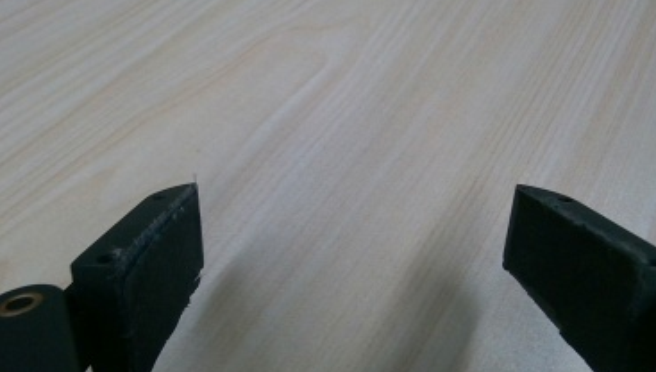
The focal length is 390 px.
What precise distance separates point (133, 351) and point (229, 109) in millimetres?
96

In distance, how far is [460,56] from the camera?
0.16 m

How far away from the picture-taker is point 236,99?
0.14 m

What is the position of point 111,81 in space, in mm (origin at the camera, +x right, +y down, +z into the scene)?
(-84, -40, 147)

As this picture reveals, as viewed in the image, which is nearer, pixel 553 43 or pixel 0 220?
pixel 0 220

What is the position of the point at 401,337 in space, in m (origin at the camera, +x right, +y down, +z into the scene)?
(0.020, 0.041, 0.107)

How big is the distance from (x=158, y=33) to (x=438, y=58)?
117 millimetres

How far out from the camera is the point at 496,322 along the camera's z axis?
0.358 ft

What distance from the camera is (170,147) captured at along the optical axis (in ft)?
0.44

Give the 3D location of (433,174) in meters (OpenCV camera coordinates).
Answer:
(0.035, -0.004, 0.131)

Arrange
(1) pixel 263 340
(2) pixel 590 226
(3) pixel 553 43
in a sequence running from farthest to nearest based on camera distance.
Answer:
(3) pixel 553 43 → (1) pixel 263 340 → (2) pixel 590 226

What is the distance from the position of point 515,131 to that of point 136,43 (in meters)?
0.15

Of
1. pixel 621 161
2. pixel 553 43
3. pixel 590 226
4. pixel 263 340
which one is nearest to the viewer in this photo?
pixel 590 226

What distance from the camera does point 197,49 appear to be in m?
0.16

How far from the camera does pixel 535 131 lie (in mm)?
141

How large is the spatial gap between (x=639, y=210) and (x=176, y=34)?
0.18 m

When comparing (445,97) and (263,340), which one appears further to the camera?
(445,97)

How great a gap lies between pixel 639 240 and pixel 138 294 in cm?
8.8

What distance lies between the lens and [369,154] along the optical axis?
0.13 meters

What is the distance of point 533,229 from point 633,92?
0.11 m

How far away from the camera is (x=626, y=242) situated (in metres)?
0.07

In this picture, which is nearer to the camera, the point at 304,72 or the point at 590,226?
the point at 590,226

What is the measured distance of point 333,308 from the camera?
0.11 meters
